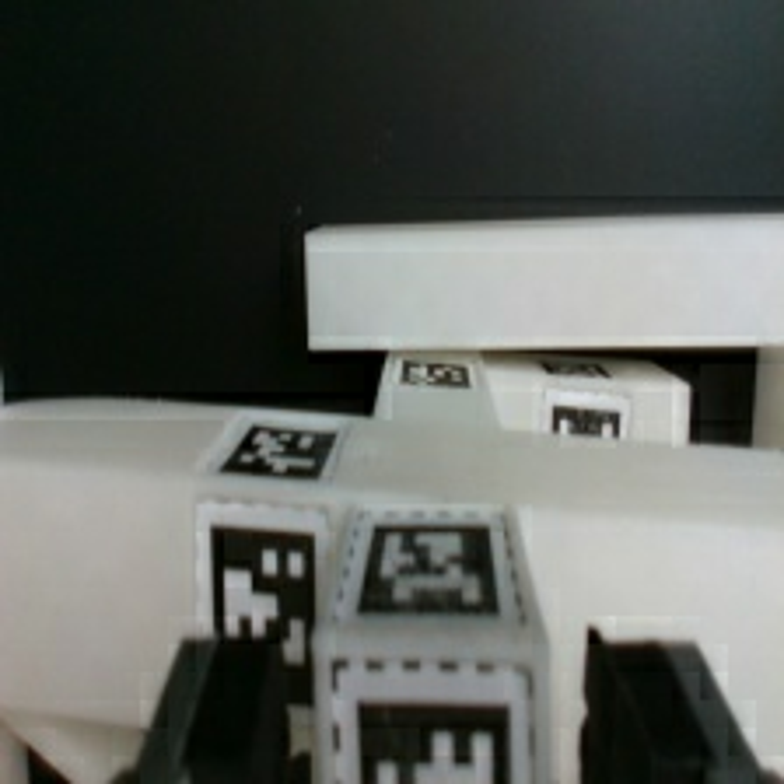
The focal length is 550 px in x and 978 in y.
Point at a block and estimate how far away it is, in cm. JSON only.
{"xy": [432, 656], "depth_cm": 6.6}
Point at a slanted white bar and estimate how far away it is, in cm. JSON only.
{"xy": [680, 278], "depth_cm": 15.7}
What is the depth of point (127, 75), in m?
0.188
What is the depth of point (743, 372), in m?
0.184
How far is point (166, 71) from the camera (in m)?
0.187
